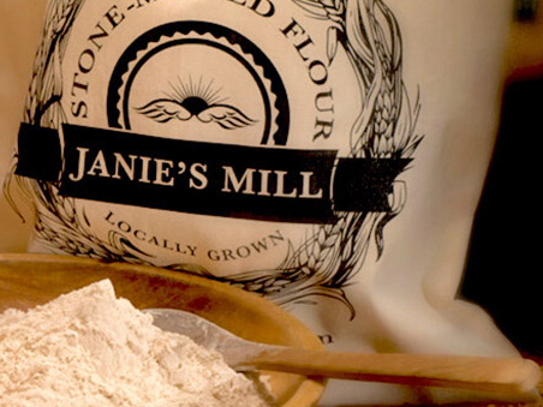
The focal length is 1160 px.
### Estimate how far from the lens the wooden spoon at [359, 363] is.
I'd estimate 67 centimeters.

